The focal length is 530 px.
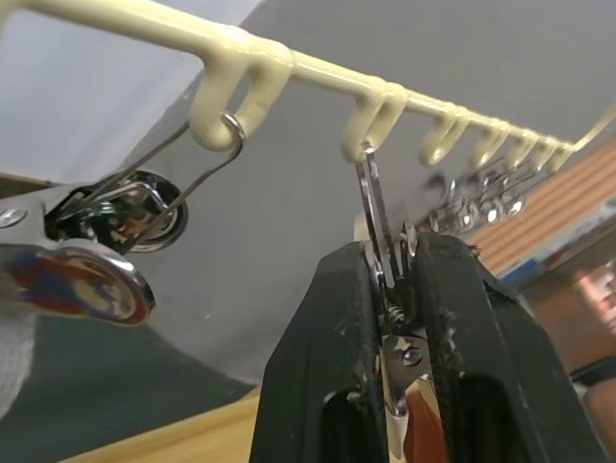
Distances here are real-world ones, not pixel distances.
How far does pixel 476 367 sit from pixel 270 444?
27 mm

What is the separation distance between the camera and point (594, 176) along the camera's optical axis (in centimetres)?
44.0

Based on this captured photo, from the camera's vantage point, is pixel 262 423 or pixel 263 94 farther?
pixel 263 94

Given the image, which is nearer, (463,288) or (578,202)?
(463,288)

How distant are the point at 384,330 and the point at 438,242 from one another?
0.02 meters

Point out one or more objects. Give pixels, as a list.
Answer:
- metal clip (376, 207)

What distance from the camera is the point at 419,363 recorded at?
97 millimetres

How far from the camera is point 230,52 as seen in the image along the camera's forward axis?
84mm

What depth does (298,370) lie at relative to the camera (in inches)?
2.74

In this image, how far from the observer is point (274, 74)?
0.10m

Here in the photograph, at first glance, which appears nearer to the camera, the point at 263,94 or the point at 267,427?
the point at 267,427

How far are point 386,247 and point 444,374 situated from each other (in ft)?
0.13

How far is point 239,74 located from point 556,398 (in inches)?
2.67

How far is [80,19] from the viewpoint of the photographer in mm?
67

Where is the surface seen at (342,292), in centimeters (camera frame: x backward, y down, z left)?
(-8.2, 1.0, -0.6)

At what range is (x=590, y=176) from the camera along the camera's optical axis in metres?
0.44

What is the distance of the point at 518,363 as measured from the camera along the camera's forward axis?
0.07 metres

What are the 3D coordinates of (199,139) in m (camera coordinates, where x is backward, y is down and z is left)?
(-0.100, -0.017, 0.020)
